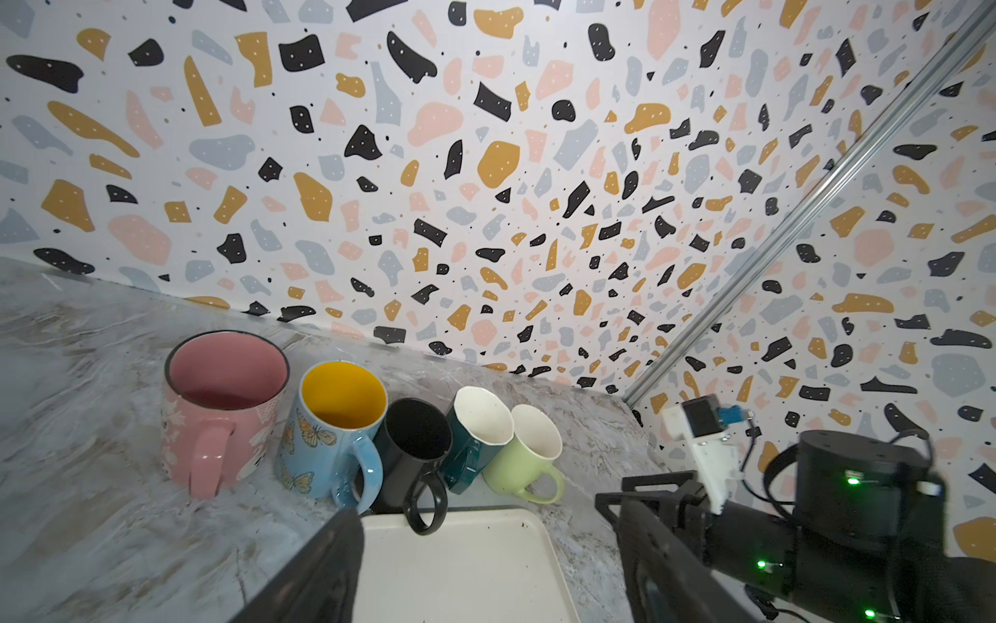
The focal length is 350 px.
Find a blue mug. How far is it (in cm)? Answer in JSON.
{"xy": [340, 398], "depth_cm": 38.2}
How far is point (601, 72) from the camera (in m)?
0.471
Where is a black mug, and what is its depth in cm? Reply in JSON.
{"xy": [413, 439], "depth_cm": 42.6}
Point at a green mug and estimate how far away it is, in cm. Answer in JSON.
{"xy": [530, 452], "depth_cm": 43.6}
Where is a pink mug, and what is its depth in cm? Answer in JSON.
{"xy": [226, 368], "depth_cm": 32.9}
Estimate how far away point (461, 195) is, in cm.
51.6
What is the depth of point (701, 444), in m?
0.312
